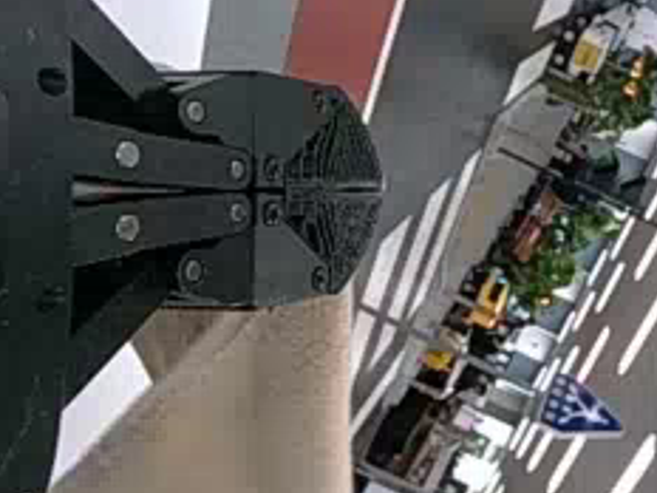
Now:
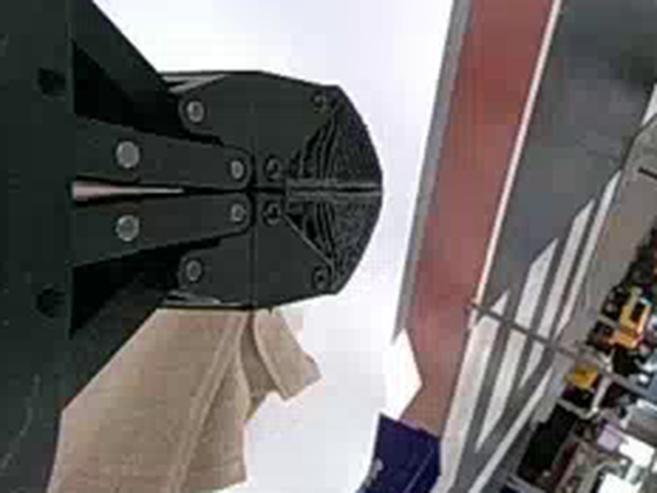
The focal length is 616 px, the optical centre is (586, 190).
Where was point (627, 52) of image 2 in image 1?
[490, 29]
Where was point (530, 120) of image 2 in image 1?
[380, 91]
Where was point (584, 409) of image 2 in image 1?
[439, 390]
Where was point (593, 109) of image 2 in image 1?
[450, 84]
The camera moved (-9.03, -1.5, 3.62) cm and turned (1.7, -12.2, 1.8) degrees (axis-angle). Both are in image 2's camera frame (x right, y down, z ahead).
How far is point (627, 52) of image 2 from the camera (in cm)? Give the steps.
Match in image 1: (490, 29)
Lens distortion: small
With the camera's turn undone = (490, 29) rotated by (-1.7, 12.2, -1.8) degrees = (618, 51)
Disparity in x = 618 - 627 = -9 px, too small to triangulate
Estimated depth ≈ 495.1 cm
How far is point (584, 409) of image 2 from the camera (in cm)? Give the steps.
Match in image 1: (439, 390)
Lens distortion: small
With the camera's turn undone = (439, 390) rotated by (-1.7, 12.2, -1.8) degrees = (579, 407)
Disparity in x = 579 - 584 = -5 px, too small to triangulate
Estimated depth ≈ 921.6 cm
